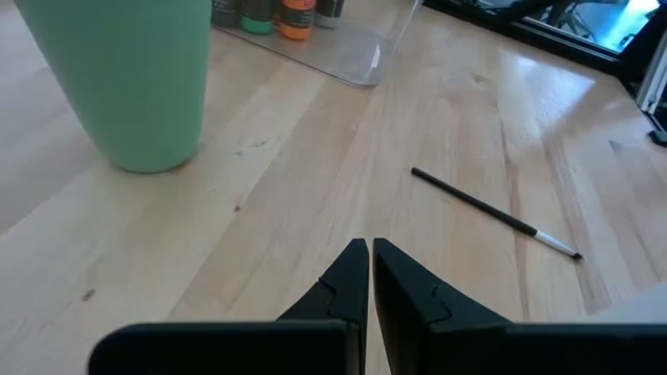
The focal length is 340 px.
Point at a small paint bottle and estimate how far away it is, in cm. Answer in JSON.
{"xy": [290, 25], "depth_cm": 35.0}
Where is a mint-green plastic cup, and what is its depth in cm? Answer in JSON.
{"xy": [123, 47], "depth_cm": 14.1}
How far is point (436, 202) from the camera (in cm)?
25.6
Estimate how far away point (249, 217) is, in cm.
20.7
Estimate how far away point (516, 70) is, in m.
0.478
